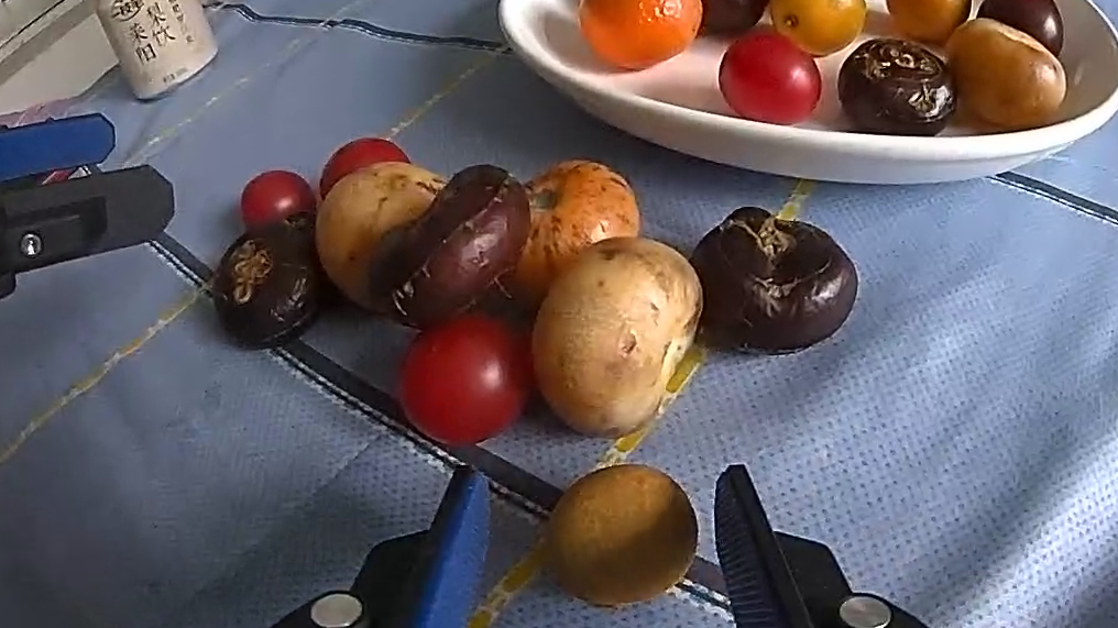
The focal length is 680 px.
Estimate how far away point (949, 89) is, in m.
0.191
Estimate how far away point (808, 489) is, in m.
0.140
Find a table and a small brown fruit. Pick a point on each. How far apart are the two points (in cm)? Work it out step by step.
Table: at (1041, 444), depth ≈ 13.6 cm
Small brown fruit: at (623, 535), depth ≈ 11.7 cm
Offset in the image plane ≈ 10.1 cm
Depth offset = 13.6 - 11.7 = 1.9 cm
Straight-line distance = √(offset in the image plane² + depth offset²) = √(10.1² + 1.9²) = 10.3 cm
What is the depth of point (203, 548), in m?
0.140
